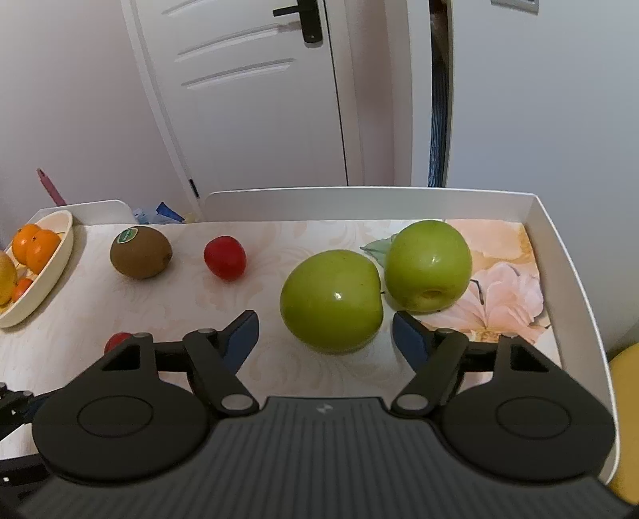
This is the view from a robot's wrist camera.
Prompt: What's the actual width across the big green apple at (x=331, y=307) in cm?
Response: ~5.0 centimetres

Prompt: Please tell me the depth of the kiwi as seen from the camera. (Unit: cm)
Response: ~20.2 centimetres

